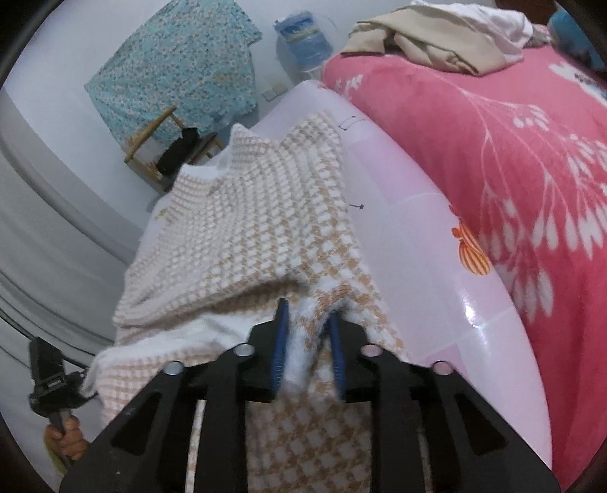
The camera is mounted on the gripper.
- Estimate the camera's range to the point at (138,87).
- The estimated depth of the point at (138,87) from the camera is 39.3 in.
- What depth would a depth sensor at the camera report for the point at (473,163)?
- The camera sees the point at (473,163) at a depth of 5.5 in.
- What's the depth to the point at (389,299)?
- Relative to the camera, the point at (389,299) sits at a depth of 5.3 in.
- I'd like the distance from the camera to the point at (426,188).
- The distance from the camera to the point at (426,188) comes out to 6.6 in.
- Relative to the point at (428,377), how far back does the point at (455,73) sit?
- The distance from the camera to the point at (455,73) exceeds that to the point at (428,377) by 5.2 in.
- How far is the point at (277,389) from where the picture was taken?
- Relative to the camera, the point at (277,389) sits at a depth of 2.7 in.
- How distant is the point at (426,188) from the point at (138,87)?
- Measured point to point, the point at (138,87) and the point at (426,188) are 73.2 in apart.
